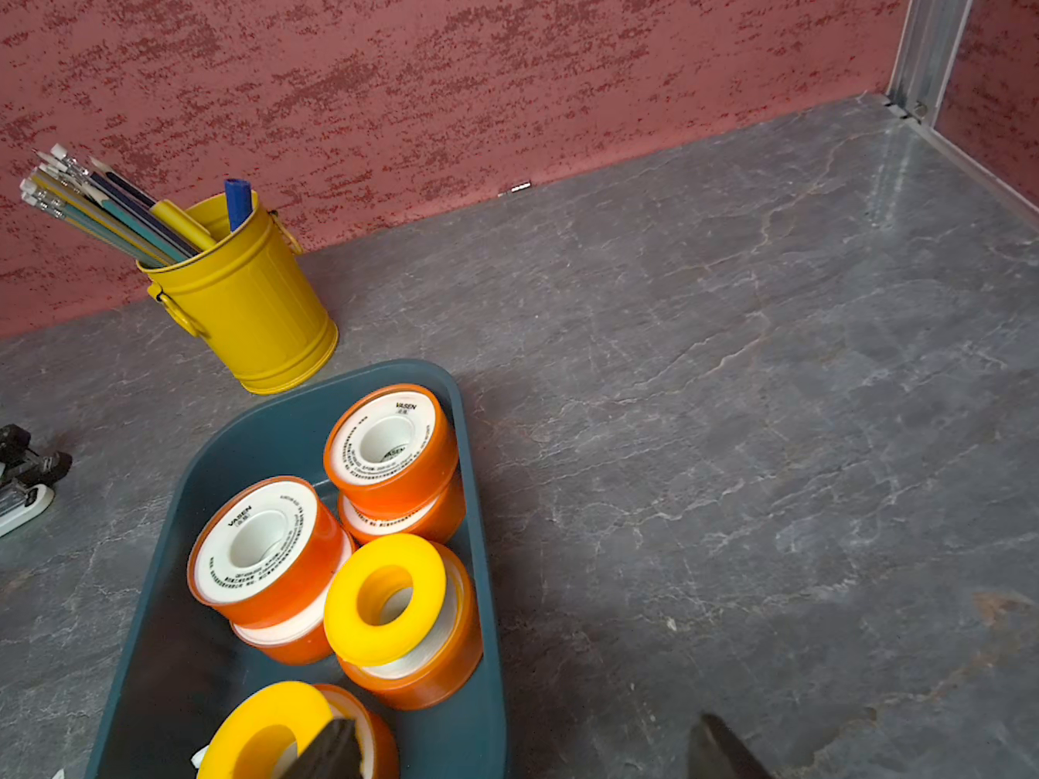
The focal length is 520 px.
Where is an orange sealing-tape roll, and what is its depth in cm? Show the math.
Pixel: (414, 454)
Edge pixels: (339, 490), (444, 415)
Apparent span = sqrt((444 - 339)^2 + (490 - 415)^2) = 129 px
True span: about 6.5 cm
Depth = focal length * true span / apparent span = 520 * 6.5 / 129 = 26.2 cm
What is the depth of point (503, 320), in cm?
41.0
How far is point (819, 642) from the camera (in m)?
0.222
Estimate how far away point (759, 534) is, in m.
0.257
